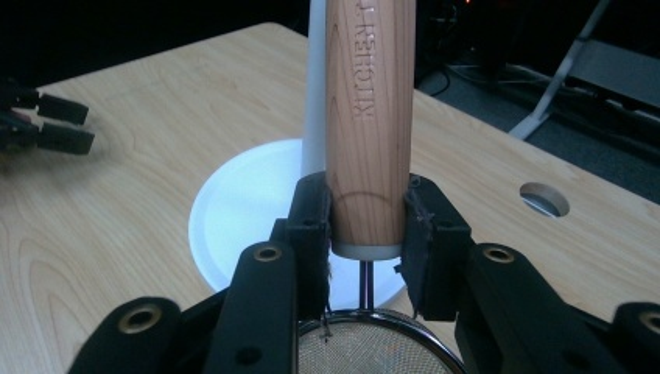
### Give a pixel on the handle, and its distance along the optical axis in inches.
369,117, 3.6 inches

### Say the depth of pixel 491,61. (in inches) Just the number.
66.6

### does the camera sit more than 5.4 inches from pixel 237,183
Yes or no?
Yes

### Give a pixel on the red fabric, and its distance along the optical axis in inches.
Can't see any red fabric

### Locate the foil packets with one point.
Not found

